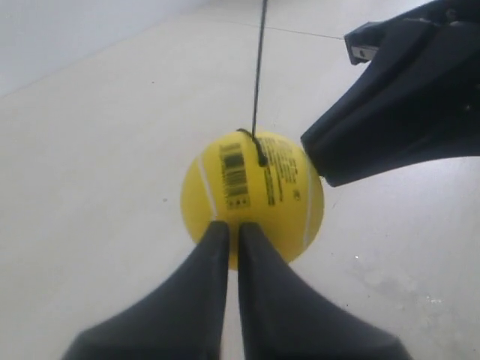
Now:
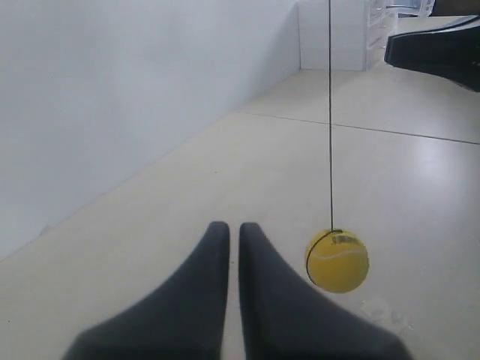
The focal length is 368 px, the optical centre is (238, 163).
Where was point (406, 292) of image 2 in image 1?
[416, 244]
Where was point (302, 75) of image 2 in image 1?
out of view
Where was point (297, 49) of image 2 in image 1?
out of view
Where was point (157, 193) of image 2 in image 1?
[64, 107]
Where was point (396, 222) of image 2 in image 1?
hidden
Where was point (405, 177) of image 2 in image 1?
hidden
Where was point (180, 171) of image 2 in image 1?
[101, 80]
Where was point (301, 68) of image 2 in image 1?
out of view
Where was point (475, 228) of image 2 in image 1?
out of view
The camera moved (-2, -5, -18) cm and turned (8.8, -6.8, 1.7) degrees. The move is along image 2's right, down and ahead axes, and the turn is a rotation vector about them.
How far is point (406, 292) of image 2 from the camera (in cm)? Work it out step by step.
In image 1: (416, 244)
Lens distortion: small
With the camera's turn undone = (416, 244) rotated by (-8.8, 6.8, -1.7) degrees = (488, 307)
Shift in x = 488 - 406 = 82 px
Pixels from centre = 488 - 238 = 250 px
Depth = (focal length * move right - pixels from centre * move ahead) / shift = (368 * (-2) - 250 * (-18)) / 82 = (-736 - (-4500)) / 82 = 3764 / 82 = 45.9 cm
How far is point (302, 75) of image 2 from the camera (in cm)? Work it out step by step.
In image 1: out of view, so can't triangulate
Depth by eye ~ 124.7 cm
